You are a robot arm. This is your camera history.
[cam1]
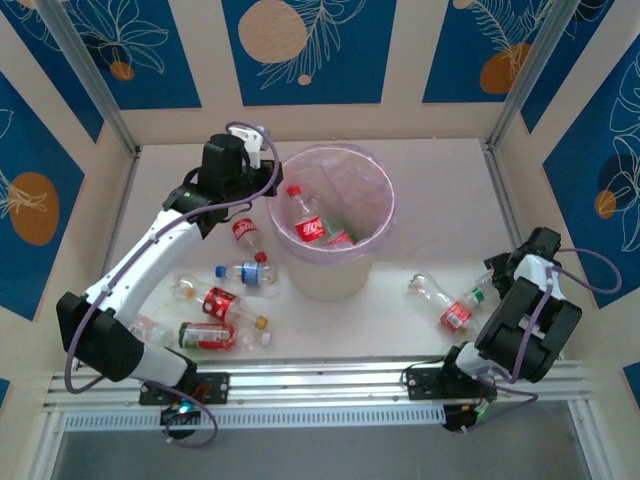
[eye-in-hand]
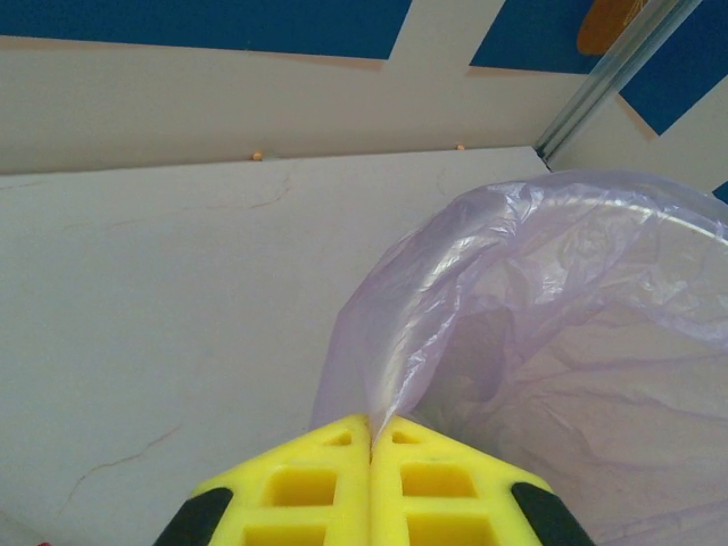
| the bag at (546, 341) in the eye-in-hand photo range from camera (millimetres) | 170 |
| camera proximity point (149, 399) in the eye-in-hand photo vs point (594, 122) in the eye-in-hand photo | point (149, 399) in the eye-in-hand photo |
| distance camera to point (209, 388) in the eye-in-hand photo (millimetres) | 376 |
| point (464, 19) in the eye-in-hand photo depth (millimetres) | 515 |
